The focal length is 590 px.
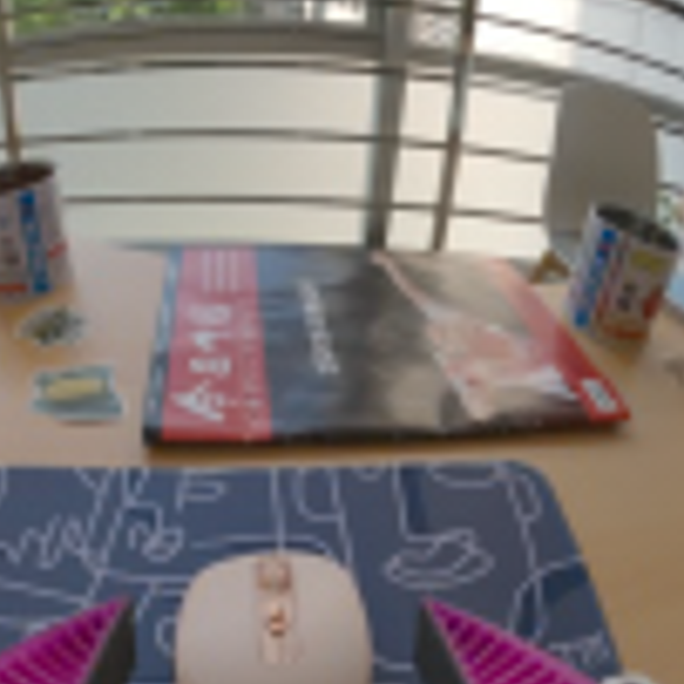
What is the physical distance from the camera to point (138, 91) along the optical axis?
60.58 inches

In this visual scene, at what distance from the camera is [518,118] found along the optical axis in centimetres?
168.0

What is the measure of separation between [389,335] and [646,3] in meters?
1.74

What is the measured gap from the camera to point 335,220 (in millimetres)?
1828

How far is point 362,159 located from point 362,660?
170.3 cm

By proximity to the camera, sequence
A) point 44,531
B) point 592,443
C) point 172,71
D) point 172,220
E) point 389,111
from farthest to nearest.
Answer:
1. point 172,220
2. point 389,111
3. point 172,71
4. point 592,443
5. point 44,531

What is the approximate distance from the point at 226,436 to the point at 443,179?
5.089ft

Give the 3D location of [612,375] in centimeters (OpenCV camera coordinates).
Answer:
(18.7, 2.0, 37.7)

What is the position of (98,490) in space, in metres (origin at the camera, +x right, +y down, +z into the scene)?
(-0.112, 0.068, 0.252)

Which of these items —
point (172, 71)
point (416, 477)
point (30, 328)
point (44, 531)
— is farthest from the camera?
point (172, 71)

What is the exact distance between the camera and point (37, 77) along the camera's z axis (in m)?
1.45

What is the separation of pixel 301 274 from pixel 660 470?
10.92 inches

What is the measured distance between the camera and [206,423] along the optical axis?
0.29 metres

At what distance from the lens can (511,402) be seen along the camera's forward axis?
33.1 centimetres

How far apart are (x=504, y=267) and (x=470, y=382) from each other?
17.1cm

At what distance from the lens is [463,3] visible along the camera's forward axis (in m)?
1.43

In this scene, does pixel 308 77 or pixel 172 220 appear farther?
pixel 172 220

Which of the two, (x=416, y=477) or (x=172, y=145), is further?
(x=172, y=145)

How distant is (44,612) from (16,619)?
0.01m

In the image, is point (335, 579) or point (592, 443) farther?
point (592, 443)

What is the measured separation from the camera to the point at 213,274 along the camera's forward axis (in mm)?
416

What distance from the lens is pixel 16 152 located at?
1.53m

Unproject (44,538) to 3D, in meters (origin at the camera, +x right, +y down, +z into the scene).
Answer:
(-0.129, 0.085, 0.225)
